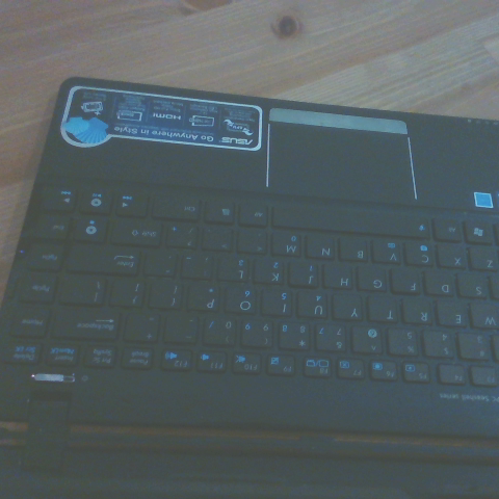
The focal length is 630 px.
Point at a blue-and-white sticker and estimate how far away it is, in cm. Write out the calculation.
Pixel: (99, 114)
Edge pixels: (64, 116), (261, 120)
Apparent size = sqrt((261 - 64)**2 + (120 - 116)**2) = 197 px
Real size ~ 11.1 cm
Depth = focal length * real size / apparent size = 630 * 11.1 / 197 = 35.5 cm
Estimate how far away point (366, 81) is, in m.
0.42
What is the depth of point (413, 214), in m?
0.36
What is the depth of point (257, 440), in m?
0.29
